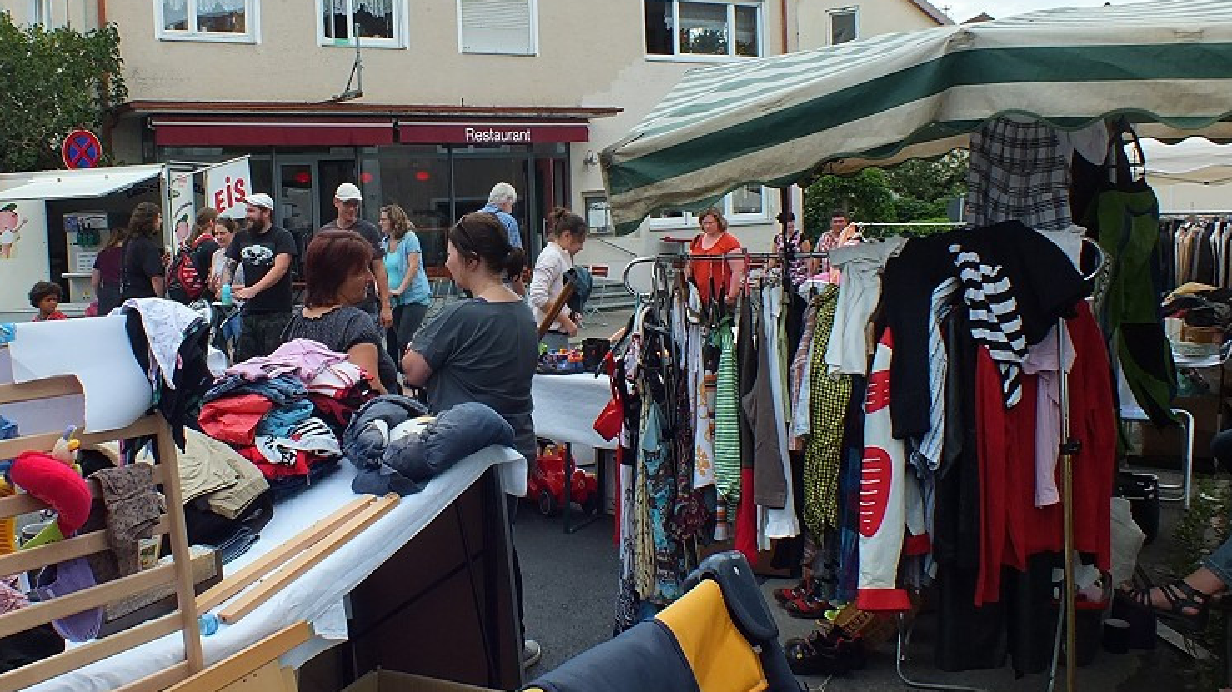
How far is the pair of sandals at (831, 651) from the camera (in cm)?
413.7
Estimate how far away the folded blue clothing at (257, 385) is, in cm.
360.4
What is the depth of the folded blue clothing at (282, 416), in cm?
351.8
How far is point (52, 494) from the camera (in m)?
2.15
